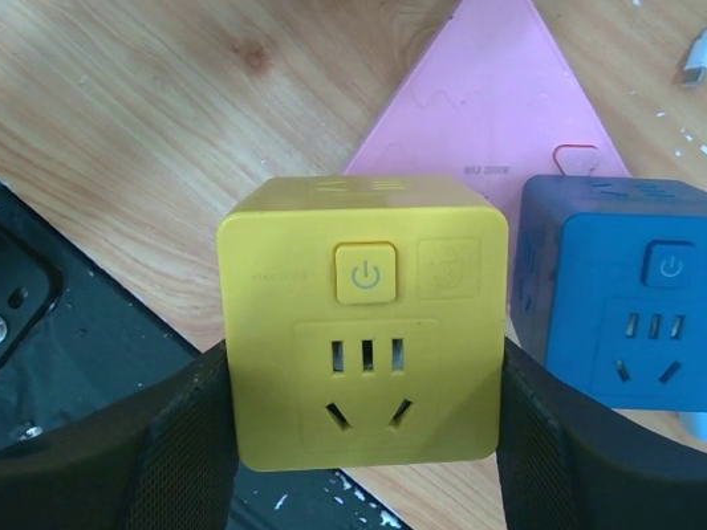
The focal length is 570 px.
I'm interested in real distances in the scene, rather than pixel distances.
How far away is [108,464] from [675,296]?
0.142 meters

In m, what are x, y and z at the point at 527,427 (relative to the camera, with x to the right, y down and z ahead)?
(0.031, 0.029, 0.101)

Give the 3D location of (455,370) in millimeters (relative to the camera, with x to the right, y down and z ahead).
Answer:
(22, 22, 120)

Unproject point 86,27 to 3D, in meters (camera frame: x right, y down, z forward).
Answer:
(-0.114, -0.103, 0.254)

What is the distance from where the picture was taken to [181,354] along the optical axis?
263mm

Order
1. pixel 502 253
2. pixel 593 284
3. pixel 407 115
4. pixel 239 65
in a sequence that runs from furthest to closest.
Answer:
pixel 239 65 → pixel 407 115 → pixel 593 284 → pixel 502 253

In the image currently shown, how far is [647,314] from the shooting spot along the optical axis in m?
0.152

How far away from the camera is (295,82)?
247 millimetres

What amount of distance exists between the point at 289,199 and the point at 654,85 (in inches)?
7.28

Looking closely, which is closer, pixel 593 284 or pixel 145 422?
pixel 145 422

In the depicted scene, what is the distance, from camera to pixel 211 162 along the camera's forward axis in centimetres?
25.4

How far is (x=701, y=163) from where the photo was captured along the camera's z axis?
9.11 inches

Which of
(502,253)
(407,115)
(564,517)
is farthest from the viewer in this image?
(407,115)

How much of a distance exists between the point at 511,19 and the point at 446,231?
0.114 meters

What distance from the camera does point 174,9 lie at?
0.250m

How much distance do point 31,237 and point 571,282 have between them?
9.16 inches

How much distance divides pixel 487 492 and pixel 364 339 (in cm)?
17.1

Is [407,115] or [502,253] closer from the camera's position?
[502,253]

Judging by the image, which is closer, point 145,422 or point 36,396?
point 145,422

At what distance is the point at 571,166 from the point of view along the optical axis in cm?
19.9

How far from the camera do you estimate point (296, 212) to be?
0.113 meters

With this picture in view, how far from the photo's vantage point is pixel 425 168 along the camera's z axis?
206 millimetres

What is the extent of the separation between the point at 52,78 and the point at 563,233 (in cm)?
22.8
